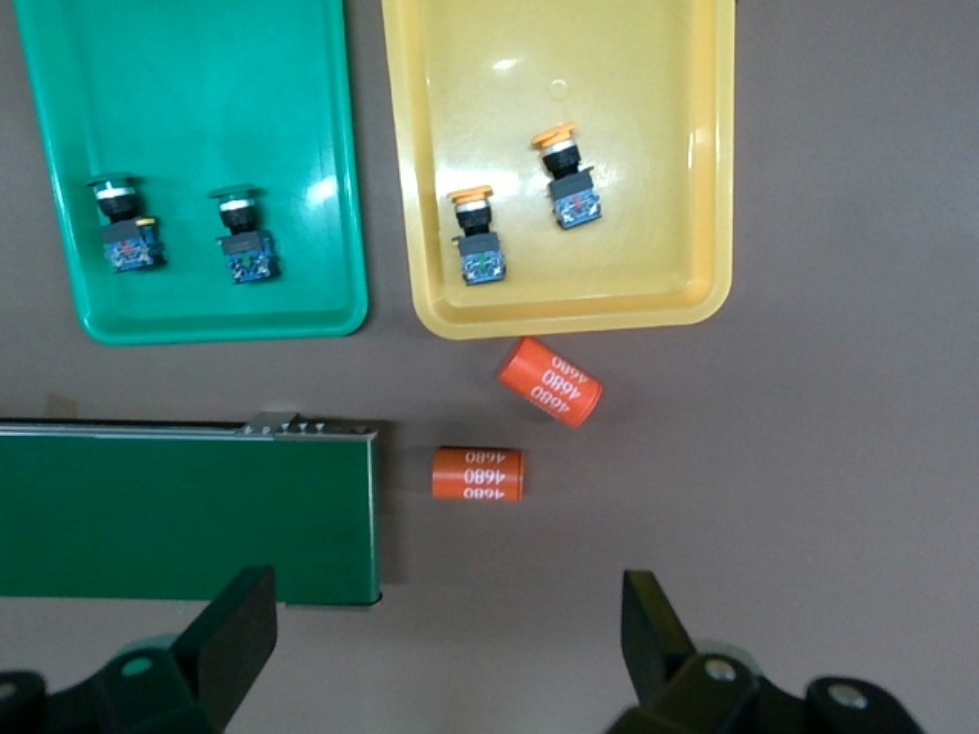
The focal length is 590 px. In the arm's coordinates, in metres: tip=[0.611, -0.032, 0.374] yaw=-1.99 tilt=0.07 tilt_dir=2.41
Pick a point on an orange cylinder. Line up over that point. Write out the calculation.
Orange cylinder: at (536, 373)
Going straight down, the gripper lands at: (486, 358)
Gap right in the picture ≈ 0.042 m
Gap up in the picture ≈ -0.006 m
Picture right, in the arm's axes = (cos(yaw), sin(yaw)) = (cos(-1.99), sin(-1.99)) = (-0.407, -0.913)
Picture up, in the arm's axes = (-sin(yaw), cos(yaw)) = (0.913, -0.407)
Move = gap right × picture right + gap up × picture up = 0.042 × (-0.407, -0.913) + (-0.006) × (0.913, -0.407) = (-0.023, -0.036) m
Goal = tip + move = (0.611, -0.032) + (-0.023, -0.036) = (0.588, -0.068) m
Distance to move = √((-0.023)² + (-0.036)²) = 0.043 m
Lined up already (within 0.02 m)? 0.043 ≥ 0.02, so no
